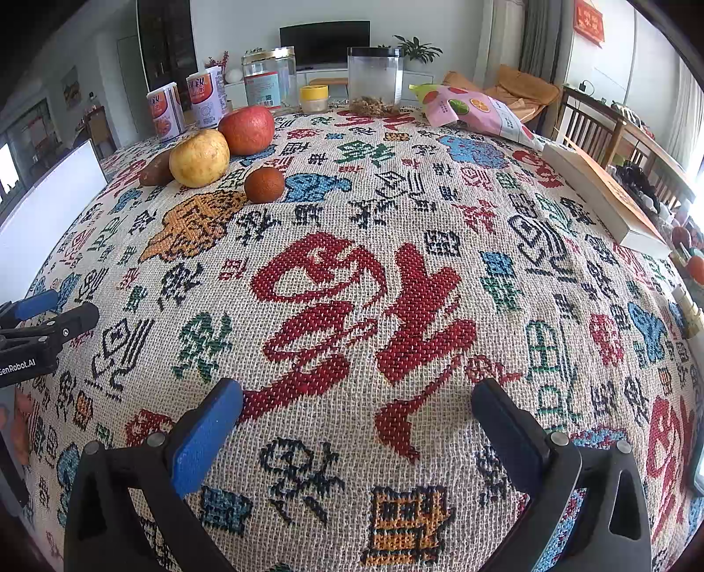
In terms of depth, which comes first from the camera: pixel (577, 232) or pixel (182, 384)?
pixel (182, 384)
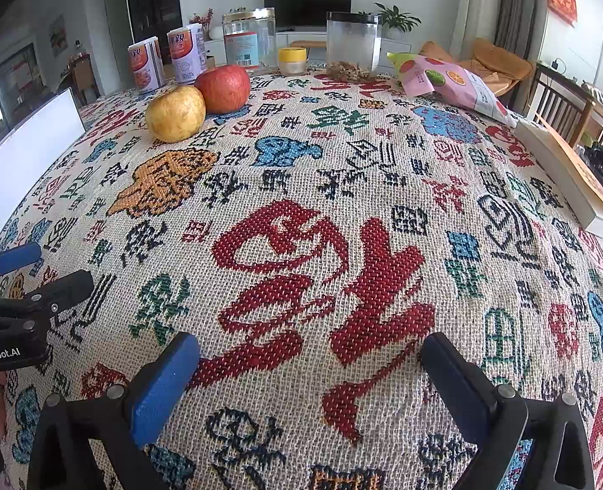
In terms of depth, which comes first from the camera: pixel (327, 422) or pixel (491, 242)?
pixel (327, 422)
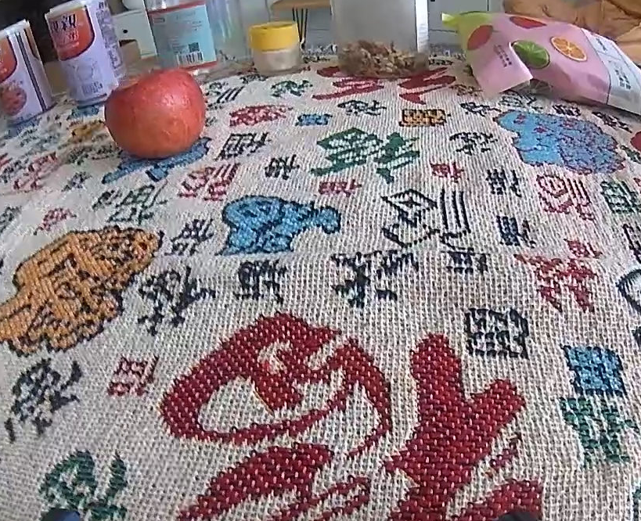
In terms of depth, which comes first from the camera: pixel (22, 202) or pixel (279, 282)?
pixel (279, 282)
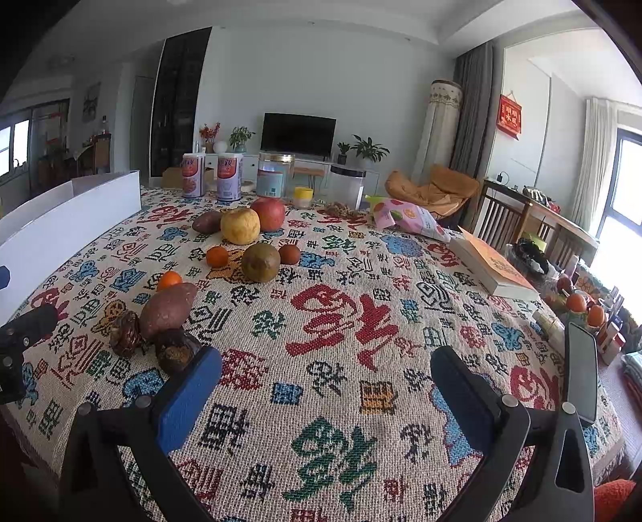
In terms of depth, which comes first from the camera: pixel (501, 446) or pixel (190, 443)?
pixel (501, 446)
